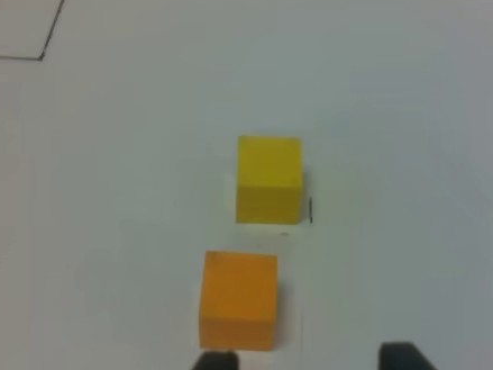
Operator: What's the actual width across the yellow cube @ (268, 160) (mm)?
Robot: 39mm
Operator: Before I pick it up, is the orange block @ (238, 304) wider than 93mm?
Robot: nope
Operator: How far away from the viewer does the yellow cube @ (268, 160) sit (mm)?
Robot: 426mm
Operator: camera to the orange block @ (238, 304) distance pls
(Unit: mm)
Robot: 361mm
